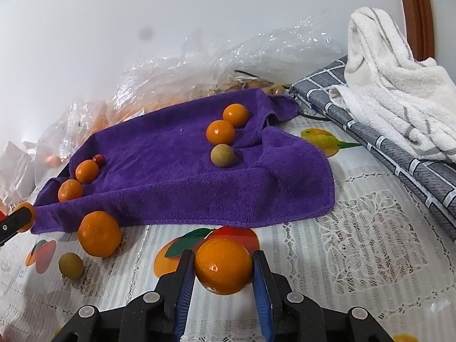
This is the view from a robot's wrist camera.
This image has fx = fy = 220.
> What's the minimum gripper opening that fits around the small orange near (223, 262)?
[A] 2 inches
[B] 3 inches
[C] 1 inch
C
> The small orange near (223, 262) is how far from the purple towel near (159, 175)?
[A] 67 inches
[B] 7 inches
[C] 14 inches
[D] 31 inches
B
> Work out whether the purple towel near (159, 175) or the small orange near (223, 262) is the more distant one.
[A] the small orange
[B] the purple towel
B
